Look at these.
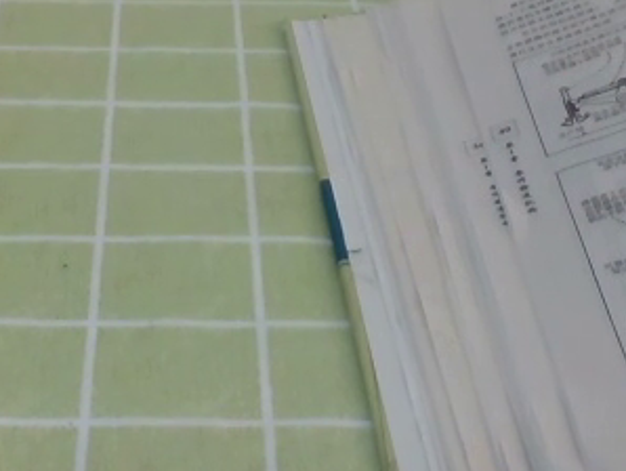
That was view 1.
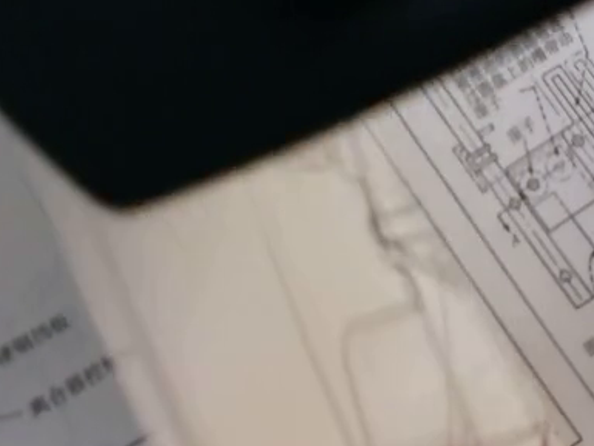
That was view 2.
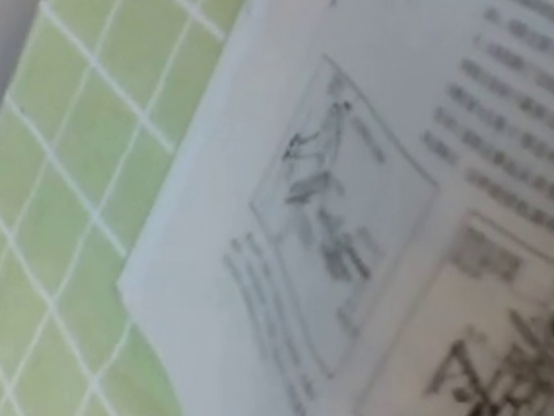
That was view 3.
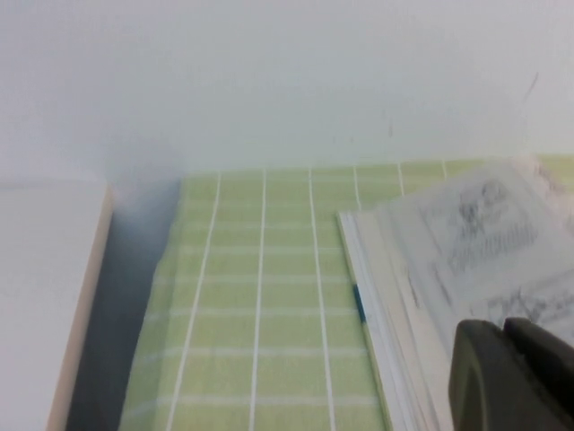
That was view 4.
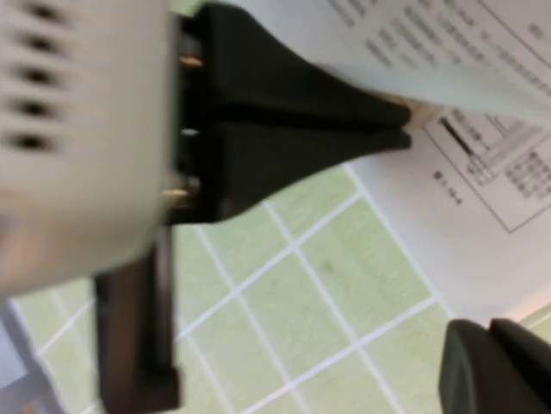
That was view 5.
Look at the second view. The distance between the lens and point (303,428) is 132 mm.
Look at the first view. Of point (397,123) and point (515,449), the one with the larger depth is point (397,123).
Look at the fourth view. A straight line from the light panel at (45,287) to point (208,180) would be 213 mm long.
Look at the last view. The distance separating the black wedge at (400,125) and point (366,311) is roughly 79 mm.
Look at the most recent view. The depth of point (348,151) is 160 mm.
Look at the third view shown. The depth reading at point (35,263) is 450 mm.
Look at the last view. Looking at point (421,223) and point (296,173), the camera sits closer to point (296,173).
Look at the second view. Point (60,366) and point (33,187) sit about 26 mm from each other.
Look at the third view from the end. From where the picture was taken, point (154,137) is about 404 mm away.
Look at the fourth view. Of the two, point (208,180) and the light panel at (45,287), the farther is point (208,180).
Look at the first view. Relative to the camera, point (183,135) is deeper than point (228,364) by 90 mm.
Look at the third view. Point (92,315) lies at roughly 411 mm from the camera.
